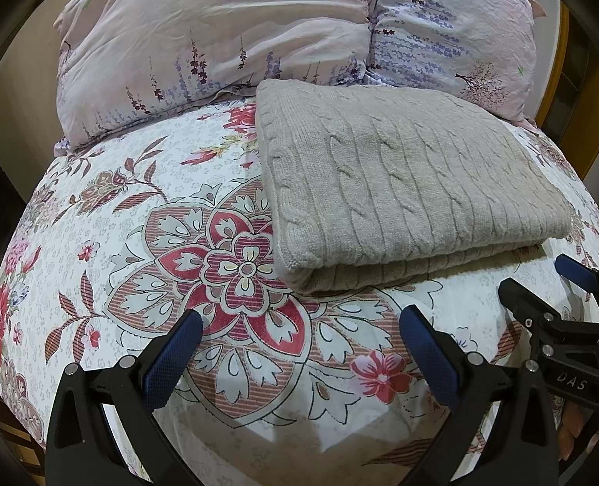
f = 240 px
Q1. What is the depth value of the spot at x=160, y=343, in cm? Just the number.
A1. 7.5

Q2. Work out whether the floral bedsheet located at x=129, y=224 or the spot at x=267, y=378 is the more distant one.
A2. floral bedsheet located at x=129, y=224

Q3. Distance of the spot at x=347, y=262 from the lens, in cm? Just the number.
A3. 9.2

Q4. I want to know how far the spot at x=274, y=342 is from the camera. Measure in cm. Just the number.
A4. 10.5

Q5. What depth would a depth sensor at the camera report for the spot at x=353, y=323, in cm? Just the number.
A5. 10.9

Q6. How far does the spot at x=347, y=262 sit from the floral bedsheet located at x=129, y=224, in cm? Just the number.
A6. 16.7

